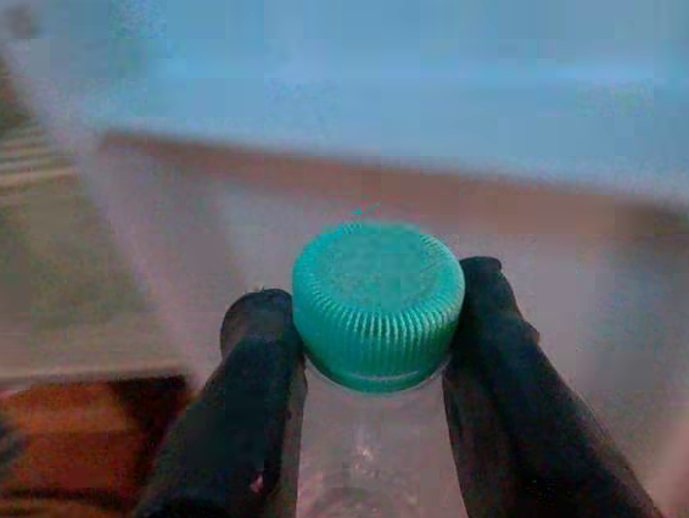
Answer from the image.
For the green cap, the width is 1.1 inches.
